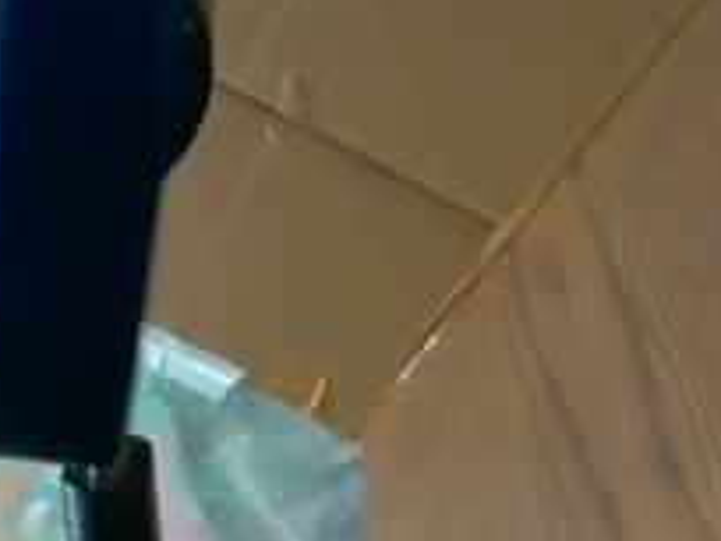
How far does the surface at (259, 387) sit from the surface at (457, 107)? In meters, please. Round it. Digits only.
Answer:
0.27
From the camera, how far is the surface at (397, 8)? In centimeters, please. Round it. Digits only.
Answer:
76
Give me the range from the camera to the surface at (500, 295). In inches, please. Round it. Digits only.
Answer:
32
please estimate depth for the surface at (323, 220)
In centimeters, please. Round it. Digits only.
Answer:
84
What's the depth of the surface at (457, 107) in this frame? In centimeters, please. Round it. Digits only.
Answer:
79
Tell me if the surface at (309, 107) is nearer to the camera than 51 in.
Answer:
Yep
